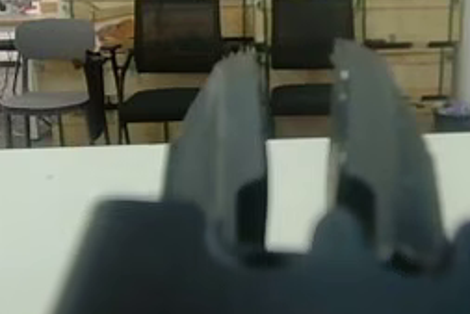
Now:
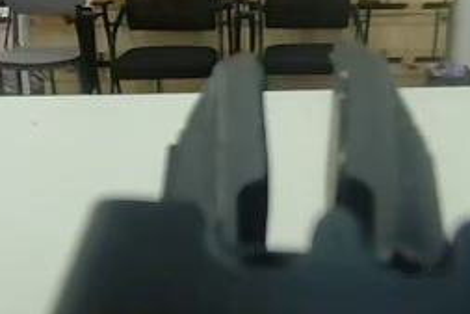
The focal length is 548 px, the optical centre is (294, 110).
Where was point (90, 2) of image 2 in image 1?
[99, 47]
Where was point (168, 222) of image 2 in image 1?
on the gripper
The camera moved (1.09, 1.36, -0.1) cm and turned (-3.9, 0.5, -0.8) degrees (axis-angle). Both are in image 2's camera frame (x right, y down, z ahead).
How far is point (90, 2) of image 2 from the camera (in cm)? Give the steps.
In image 1: (99, 47)
Lens distortion: small
With the camera's turn undone = (99, 47) rotated by (3.9, -0.5, 0.8) degrees = (93, 6)
Disparity in y = 6 - 2 = 4 px, too small to triangulate
Depth by eye ~ 233.3 cm
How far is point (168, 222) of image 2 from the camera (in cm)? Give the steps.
In image 1: it moves with the camera, so can't triangulate
Depth by eye ~ 6.1 cm
